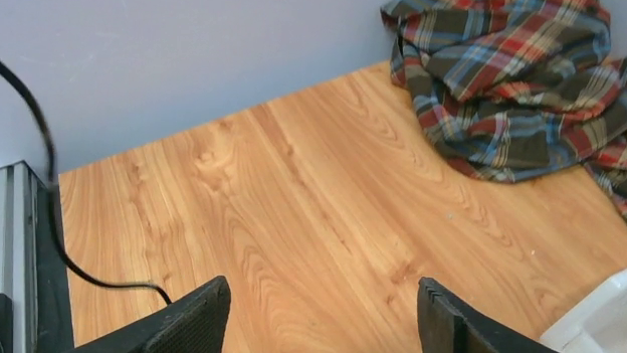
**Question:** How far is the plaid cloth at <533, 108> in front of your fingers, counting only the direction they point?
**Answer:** About 33.2 cm, forward only.

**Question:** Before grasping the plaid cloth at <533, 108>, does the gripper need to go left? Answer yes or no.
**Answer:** no

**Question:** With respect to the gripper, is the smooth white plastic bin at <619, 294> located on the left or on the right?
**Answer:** Right, as far as I can tell.

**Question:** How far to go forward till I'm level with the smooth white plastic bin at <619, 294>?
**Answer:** 6.9 cm forward.

